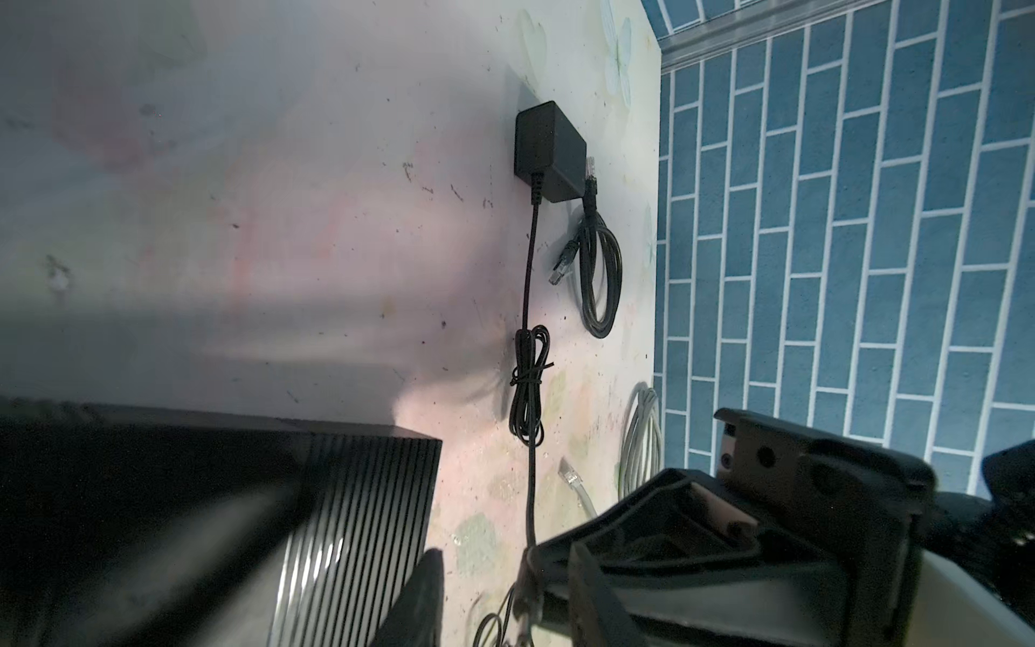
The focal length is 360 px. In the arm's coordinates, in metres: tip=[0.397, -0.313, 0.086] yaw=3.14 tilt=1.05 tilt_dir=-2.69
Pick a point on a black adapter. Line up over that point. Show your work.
Black adapter: pixel (547, 140)
Where the gripper would land: (385, 517)
Gap right in the picture ≈ 0.117 m
Gap up in the picture ≈ 0.154 m
Picture right, in the arm's axes = (cos(yaw), sin(yaw)) = (cos(3.14), sin(3.14)) = (-1.000, 0.002)
Picture up, in the arm's axes = (-sin(yaw), cos(yaw)) = (-0.002, -1.000)
Move = gap right × picture right + gap up × picture up = 0.117 × (-1.000, 0.002) + 0.154 × (-0.002, -1.000) = (-0.117, -0.154) m
New position = tip + move = (0.397, -0.313) + (-0.117, -0.154) = (0.280, -0.467) m
Distance to move = √((-0.117)² + (-0.154)²) = 0.193 m
Lined up to begin with (within 0.02 m)? 0.193 ≥ 0.02, so no
